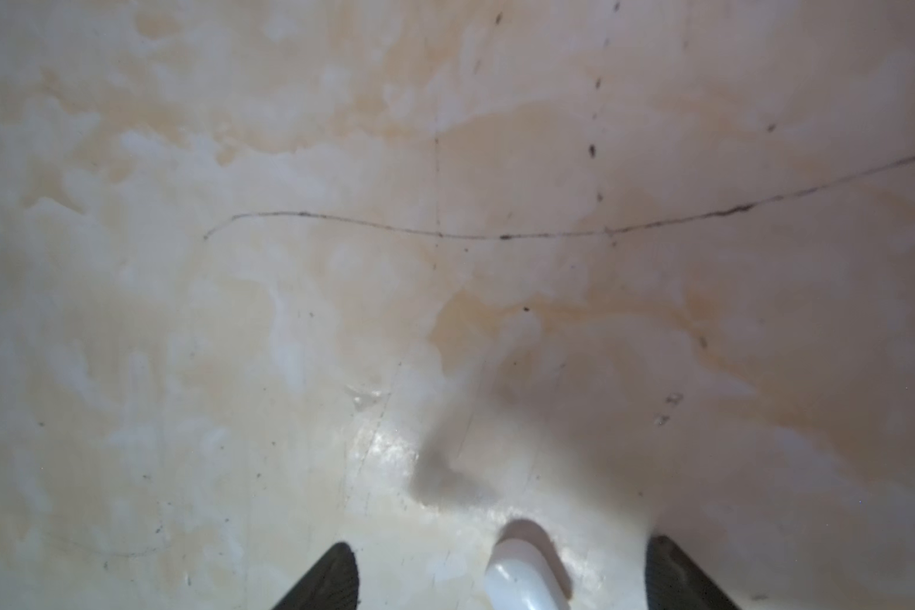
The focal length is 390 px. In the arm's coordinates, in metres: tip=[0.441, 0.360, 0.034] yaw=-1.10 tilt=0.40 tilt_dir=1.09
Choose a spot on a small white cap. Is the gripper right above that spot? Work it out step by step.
Small white cap: at (523, 591)
Going straight down, the gripper lands at: (510, 534)
Gap right in the image ~ 0.004 m
Gap up in the image ~ -0.011 m
Image right, in the arm's axes = (cos(yaw), sin(yaw)) = (cos(-1.10), sin(-1.10)) = (0.454, -0.891)
Image up, in the arm's axes = (-sin(yaw), cos(yaw)) = (0.891, 0.454)
Move = gap right * image right + gap up * image up = 0.004 * (0.454, -0.891) + (-0.011) * (0.891, 0.454) = (-0.008, -0.009) m
New position = tip + move = (0.441, 0.360) + (-0.008, -0.009) = (0.433, 0.351) m
Distance to move = sqrt((-0.008)**2 + (-0.009)**2) = 0.012 m
Lined up (within 0.02 m)? 0.012 < 0.02, so yes
